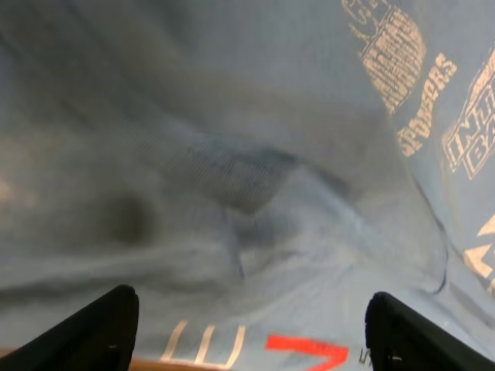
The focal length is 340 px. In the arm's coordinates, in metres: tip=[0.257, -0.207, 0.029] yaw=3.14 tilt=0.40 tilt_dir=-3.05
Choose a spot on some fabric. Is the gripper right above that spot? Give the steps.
Fabric: at (266, 159)
Where the gripper would land: (213, 238)
Gap right in the image ≈ 0.021 m
Gap up in the image ≈ 0.029 m
Image right, in the arm's axes = (cos(yaw), sin(yaw)) = (cos(3.14), sin(3.14)) = (-1.000, 0.002)
Image up, in the arm's axes = (-sin(yaw), cos(yaw)) = (-0.002, -1.000)
Move = gap right · image right + gap up · image up = 0.021 · (-1.000, 0.002) + 0.029 · (-0.002, -1.000) = (-0.021, -0.029) m
New position = tip + move = (0.257, -0.207) + (-0.021, -0.029) = (0.236, -0.236) m
Length of the move = √((-0.021)² + (-0.029)²) = 0.036 m
Lined up (within 0.02 m)? 0.036 ≥ 0.02, so no
